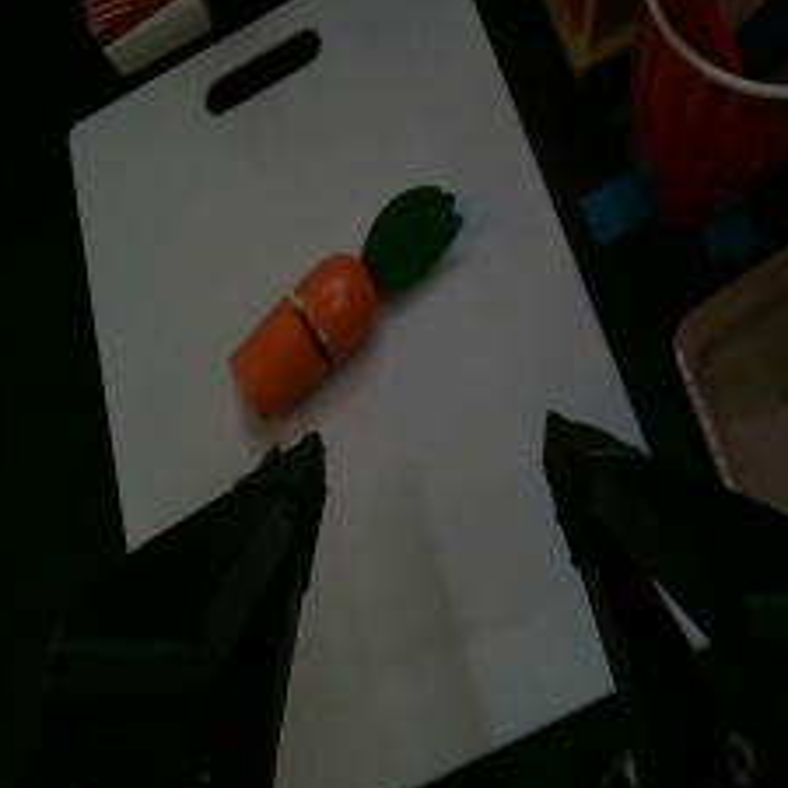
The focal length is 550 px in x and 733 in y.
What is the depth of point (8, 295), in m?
0.34
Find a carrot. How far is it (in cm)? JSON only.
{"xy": [327, 316], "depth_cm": 26.7}
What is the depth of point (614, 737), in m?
0.24
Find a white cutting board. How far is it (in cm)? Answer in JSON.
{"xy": [208, 253], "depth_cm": 32.4}
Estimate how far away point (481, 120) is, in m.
0.32
